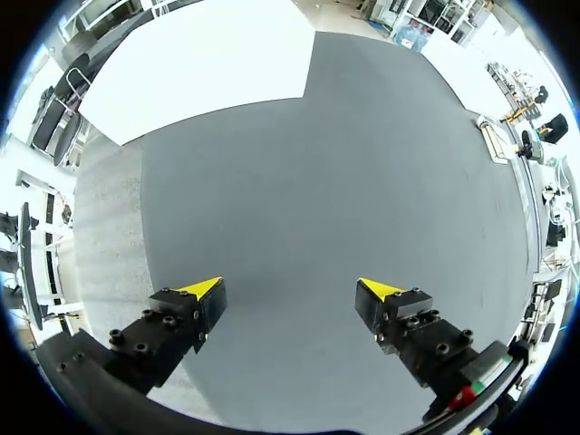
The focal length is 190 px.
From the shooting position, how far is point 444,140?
30.9 centimetres

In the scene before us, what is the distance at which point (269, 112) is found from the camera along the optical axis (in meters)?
0.282

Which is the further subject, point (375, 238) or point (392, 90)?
point (392, 90)

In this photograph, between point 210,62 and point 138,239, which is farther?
point 138,239

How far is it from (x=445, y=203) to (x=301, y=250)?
0.963 ft

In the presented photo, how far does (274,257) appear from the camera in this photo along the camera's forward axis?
9.61 inches

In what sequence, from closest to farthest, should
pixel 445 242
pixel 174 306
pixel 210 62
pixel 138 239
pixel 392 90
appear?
pixel 174 306
pixel 210 62
pixel 138 239
pixel 445 242
pixel 392 90

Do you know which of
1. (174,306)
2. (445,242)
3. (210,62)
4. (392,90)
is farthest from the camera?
(392,90)

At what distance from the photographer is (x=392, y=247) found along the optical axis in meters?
0.256

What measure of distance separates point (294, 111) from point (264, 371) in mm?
410

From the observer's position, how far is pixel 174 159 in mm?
258

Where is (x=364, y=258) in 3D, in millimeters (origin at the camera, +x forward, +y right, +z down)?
(251, 106, 60)

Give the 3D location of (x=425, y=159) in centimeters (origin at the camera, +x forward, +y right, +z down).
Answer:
(29.2, 26.3, -11.0)

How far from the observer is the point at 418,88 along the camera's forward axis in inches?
13.33

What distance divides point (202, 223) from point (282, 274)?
0.128 m

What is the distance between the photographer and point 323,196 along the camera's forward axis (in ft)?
0.863

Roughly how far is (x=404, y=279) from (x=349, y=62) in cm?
47.2

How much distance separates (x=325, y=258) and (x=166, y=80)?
338 millimetres

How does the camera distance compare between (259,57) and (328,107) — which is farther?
(328,107)

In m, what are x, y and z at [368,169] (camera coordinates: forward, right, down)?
(0.276, 0.123, -0.073)

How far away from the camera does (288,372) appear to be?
214mm

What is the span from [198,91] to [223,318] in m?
0.332

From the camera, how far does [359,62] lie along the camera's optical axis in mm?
333
